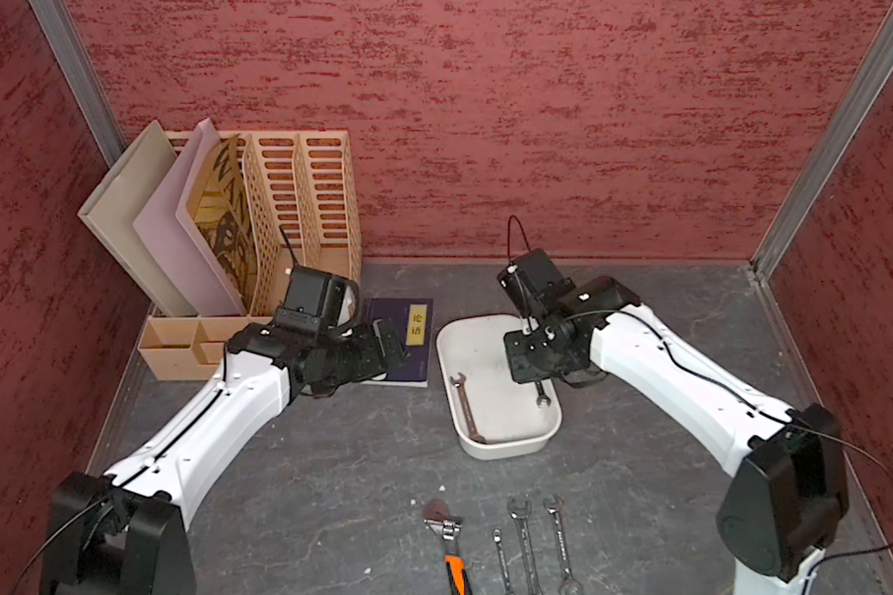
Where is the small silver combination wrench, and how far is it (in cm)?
(510, 593), 84.1 cm
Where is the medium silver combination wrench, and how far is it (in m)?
(571, 587), 0.844 m
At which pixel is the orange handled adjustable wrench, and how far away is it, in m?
(439, 519), 0.897 m
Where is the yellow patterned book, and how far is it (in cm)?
(223, 212), 100.9 cm
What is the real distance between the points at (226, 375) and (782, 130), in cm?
97.6
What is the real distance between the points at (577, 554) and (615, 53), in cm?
73.6
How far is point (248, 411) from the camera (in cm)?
55.5
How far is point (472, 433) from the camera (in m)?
0.99
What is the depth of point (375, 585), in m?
0.85
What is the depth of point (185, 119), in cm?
102.4
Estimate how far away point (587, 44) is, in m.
0.92
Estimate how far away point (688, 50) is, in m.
0.93
